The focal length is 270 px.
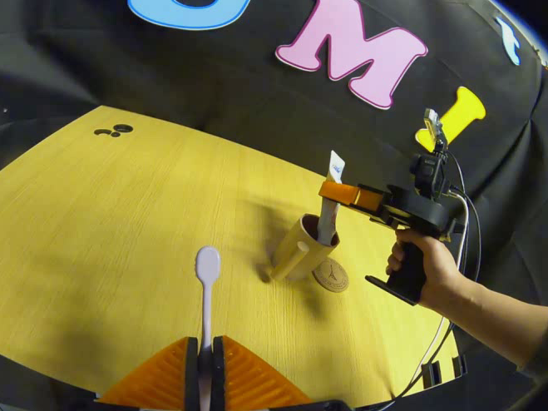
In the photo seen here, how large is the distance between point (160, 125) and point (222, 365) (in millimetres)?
731

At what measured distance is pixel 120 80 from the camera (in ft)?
1.85

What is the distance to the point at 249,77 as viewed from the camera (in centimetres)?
61.2

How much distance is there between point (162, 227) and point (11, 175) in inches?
12.25

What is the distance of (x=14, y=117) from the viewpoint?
42.8 cm

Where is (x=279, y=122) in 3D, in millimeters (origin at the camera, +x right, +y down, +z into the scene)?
(25, -263, 719)

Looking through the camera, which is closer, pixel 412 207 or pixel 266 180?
pixel 412 207

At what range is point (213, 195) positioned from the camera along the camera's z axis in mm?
523

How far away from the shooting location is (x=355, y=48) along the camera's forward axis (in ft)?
1.79

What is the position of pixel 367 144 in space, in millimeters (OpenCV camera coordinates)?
(297, -212, 771)

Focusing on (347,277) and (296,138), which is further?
(296,138)

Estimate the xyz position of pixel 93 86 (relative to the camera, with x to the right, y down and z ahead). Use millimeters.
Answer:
(-469, -399, 546)

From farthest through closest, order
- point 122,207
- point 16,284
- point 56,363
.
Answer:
point 122,207, point 16,284, point 56,363

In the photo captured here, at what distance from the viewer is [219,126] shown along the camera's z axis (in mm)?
718

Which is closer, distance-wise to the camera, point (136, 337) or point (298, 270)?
point (136, 337)

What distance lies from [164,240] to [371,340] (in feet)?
1.36

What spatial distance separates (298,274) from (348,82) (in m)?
0.56

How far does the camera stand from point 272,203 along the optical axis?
60.7 centimetres

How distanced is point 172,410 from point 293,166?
0.81 metres

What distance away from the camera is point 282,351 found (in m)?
0.31

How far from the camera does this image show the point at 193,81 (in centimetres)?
60.8

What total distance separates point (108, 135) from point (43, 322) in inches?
20.02

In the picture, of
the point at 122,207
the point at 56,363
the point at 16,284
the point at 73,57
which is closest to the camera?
the point at 56,363
